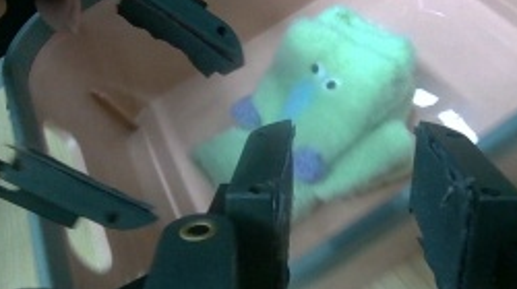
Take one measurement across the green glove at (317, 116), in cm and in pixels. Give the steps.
Actual size ≈ 8.0 cm
Opposite edges: (262, 75), (394, 175)
Size in the image = √((394 - 262)² + (175 - 75)²) = 166 px
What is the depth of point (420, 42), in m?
0.26
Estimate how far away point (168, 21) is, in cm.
13.7
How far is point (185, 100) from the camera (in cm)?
28.6
